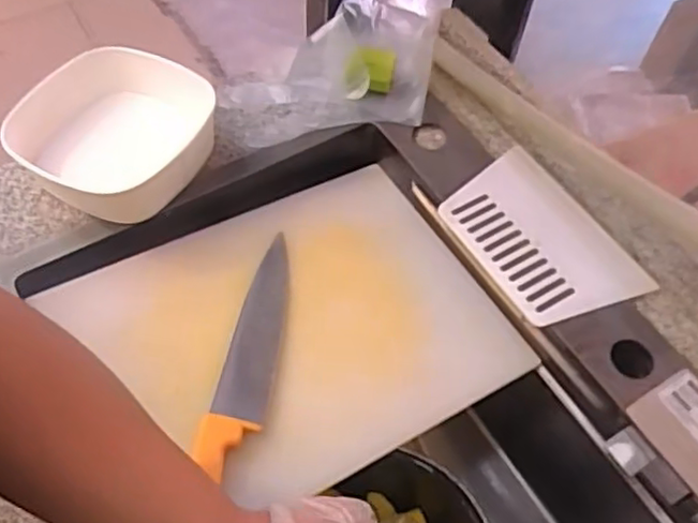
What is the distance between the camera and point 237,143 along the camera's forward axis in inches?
27.86

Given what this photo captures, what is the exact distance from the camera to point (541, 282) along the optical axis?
625 mm

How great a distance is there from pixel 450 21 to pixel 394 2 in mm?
74

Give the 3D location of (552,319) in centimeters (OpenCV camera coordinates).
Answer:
(17.7, 5.1, 60.6)

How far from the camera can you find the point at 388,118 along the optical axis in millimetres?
730

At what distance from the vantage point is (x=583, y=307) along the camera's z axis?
0.610 metres

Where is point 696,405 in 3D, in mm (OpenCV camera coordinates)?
(275, 114, 554)

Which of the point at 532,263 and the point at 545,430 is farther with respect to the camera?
the point at 545,430

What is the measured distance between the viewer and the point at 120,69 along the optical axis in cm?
69.1

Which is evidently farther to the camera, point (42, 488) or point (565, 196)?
point (565, 196)

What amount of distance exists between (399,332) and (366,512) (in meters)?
0.251

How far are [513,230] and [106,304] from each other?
0.378m

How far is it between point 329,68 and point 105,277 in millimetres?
330

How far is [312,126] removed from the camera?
2.366 feet

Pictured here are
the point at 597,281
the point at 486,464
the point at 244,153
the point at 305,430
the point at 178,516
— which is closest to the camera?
the point at 178,516

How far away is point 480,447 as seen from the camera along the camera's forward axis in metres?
0.804

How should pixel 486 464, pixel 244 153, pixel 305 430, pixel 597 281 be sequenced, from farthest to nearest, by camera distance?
pixel 486 464 → pixel 244 153 → pixel 597 281 → pixel 305 430

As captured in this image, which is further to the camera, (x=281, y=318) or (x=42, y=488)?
(x=281, y=318)

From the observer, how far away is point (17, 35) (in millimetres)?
1891

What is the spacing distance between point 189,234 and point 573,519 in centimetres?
48.8

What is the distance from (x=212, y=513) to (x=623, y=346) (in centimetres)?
38.3

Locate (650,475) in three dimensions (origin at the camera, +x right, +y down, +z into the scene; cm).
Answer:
(23.2, 16.5, 53.9)

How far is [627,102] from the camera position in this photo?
127.4 centimetres
